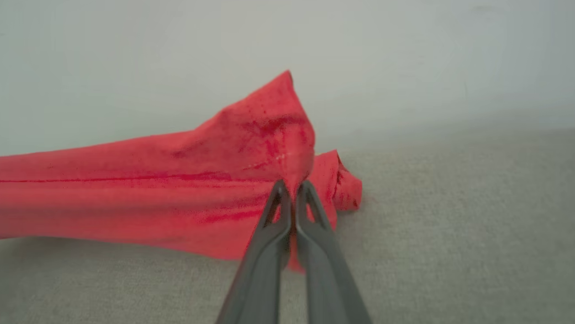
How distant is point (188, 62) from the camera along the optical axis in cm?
36.8

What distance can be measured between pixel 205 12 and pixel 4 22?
28.5cm

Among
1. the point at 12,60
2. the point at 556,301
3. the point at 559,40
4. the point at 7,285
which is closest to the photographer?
the point at 556,301

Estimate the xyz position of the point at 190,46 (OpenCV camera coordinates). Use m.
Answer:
(-0.126, -0.150, 0.354)

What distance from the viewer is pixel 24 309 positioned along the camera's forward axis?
0.222 m

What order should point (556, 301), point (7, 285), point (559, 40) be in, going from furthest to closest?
point (559, 40), point (7, 285), point (556, 301)

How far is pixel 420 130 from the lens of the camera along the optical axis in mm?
407

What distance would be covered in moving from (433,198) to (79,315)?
1.003ft

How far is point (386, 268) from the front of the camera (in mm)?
185

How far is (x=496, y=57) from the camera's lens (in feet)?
1.071

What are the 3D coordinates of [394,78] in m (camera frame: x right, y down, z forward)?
(0.141, -0.110, 0.358)

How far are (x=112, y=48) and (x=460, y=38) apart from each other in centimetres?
44.3

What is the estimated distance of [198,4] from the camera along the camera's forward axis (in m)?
0.320

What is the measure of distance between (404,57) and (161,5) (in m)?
0.303

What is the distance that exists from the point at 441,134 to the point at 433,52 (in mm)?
132

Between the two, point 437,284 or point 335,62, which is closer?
point 437,284

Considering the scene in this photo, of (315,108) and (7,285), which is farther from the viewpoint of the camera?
(315,108)

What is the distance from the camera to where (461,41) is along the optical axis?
32.0cm

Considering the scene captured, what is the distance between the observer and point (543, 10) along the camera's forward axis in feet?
0.945

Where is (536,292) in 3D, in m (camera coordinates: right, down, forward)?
(0.152, 0.079, 0.153)

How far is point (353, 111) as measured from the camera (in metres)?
0.396

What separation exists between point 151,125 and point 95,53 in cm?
12.3
